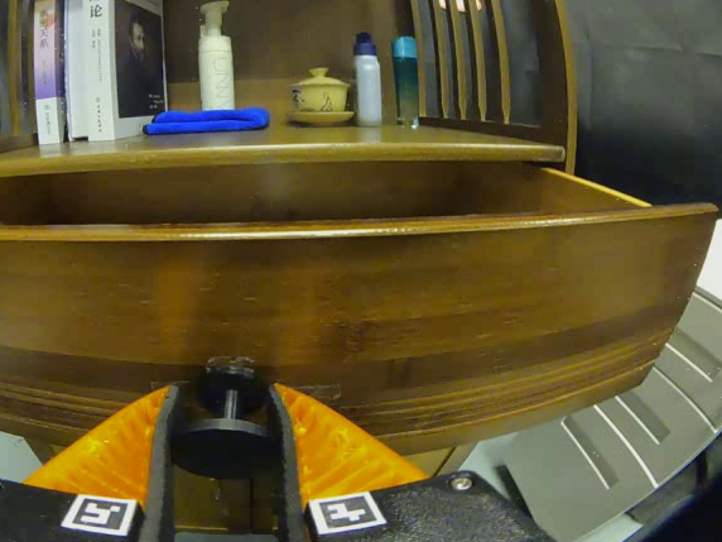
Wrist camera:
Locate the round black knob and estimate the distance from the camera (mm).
(224, 439), 108 millimetres

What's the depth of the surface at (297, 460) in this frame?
around 94 millimetres

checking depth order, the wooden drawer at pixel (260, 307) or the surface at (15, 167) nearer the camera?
the wooden drawer at pixel (260, 307)

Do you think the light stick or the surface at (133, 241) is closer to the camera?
no light stick in this image

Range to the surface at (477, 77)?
around 427 millimetres

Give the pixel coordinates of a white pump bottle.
(216, 60)

